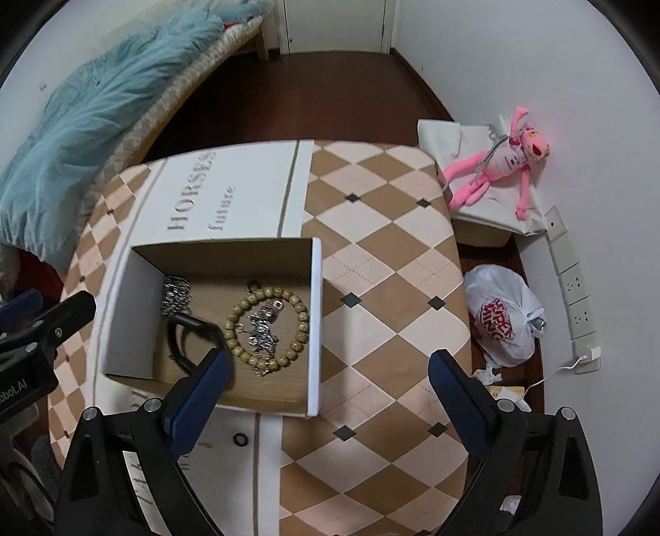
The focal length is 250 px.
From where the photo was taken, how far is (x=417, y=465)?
17.2 centimetres

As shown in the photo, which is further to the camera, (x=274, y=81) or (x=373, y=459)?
(x=274, y=81)

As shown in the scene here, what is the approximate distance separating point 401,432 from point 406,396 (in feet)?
0.112

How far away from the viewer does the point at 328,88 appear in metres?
1.175

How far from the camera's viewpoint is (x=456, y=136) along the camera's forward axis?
0.677m

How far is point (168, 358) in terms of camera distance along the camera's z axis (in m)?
0.210

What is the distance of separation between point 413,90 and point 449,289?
1.564 meters

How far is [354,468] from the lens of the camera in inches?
6.87

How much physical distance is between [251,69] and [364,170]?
76.50 inches

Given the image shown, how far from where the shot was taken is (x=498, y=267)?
1.996ft

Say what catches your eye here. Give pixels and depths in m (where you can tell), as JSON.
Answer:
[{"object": "white plastic bag", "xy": [503, 313], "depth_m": 0.475}, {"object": "silver chain", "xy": [177, 295]}, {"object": "small black ring", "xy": [240, 439]}, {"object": "wooden bead bracelet", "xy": [303, 326]}, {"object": "black band", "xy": [182, 326]}, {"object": "pink plush toy", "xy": [507, 161], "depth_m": 0.524}]

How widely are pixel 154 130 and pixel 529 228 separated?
108.9 cm

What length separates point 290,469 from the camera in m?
0.175

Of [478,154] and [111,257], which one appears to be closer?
[111,257]

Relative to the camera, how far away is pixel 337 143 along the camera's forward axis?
31.8 cm

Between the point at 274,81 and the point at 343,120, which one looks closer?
the point at 343,120

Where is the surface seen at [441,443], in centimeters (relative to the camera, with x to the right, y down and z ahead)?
(10.2, 14.8, 17.8)

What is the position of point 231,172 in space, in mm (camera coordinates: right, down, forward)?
(-130, -145, 302)
